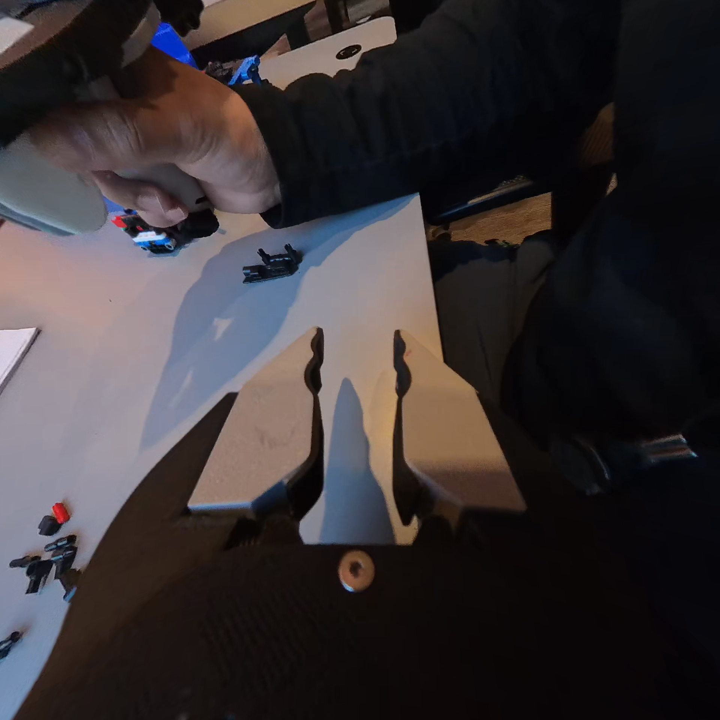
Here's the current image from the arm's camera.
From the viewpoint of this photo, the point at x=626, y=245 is 139mm away.
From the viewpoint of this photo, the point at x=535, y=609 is 45mm away.
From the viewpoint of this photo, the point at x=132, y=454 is 199mm away.
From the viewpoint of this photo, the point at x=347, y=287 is 217mm away.
